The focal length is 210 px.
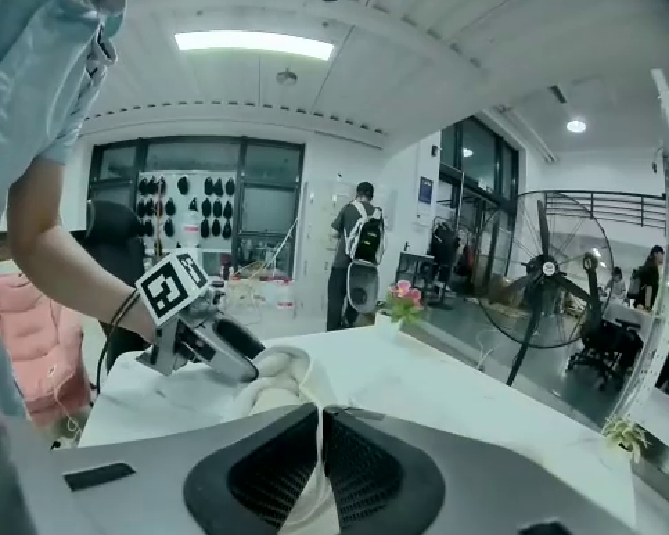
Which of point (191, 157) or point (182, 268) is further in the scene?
point (191, 157)

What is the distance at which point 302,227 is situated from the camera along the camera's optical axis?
2.733 metres

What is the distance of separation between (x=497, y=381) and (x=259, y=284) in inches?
102.15

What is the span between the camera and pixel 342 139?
303.9cm

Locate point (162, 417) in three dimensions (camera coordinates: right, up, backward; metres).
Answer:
(-0.216, -0.181, -0.171)

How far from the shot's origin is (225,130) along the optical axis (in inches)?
106.72

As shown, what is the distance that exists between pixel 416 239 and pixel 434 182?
1.141 m

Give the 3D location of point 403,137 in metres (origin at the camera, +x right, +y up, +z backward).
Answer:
(1.015, 1.920, -2.862)

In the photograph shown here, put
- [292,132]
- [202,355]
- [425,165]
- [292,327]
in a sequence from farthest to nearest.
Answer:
[425,165], [292,132], [292,327], [202,355]

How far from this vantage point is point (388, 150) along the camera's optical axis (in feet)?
10.642

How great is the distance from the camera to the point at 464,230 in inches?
171.49

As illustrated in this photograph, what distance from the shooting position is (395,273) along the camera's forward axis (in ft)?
10.276

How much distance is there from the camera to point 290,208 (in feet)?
10.736

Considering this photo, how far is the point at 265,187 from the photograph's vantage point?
3128mm

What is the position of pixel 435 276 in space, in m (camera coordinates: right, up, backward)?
(1.954, -0.134, -3.876)

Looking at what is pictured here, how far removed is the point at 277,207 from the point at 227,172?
94.7 centimetres

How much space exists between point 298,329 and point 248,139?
9.735ft

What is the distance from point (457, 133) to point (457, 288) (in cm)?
343.1

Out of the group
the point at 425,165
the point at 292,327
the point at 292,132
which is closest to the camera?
the point at 292,327

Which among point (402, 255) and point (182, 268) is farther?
point (402, 255)

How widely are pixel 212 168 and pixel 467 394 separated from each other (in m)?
3.737

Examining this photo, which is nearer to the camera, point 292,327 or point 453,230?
point 292,327

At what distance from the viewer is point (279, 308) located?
2.636m
